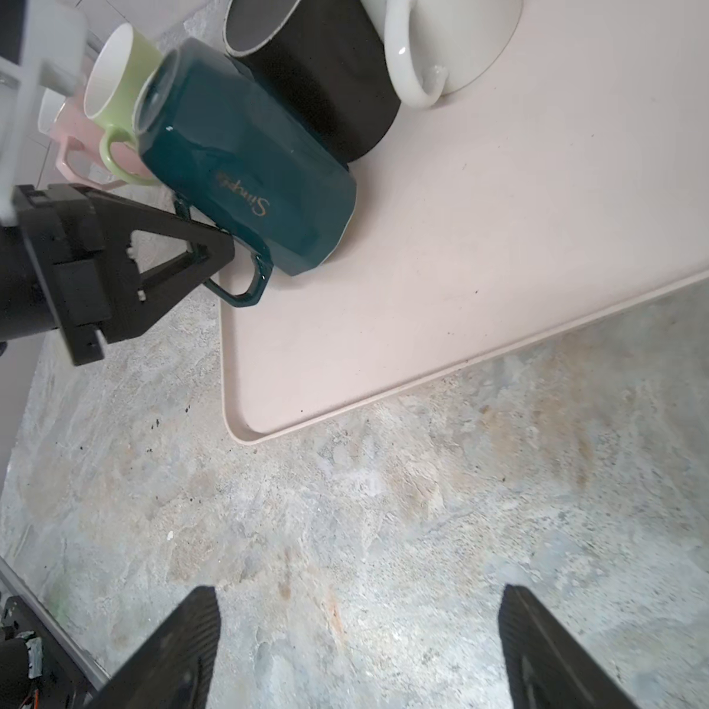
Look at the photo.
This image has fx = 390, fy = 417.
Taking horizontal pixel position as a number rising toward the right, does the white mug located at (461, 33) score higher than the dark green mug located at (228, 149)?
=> yes
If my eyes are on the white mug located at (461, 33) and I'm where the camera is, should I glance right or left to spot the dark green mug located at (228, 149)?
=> left
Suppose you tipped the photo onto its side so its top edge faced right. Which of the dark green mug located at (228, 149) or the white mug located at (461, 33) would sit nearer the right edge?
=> the white mug
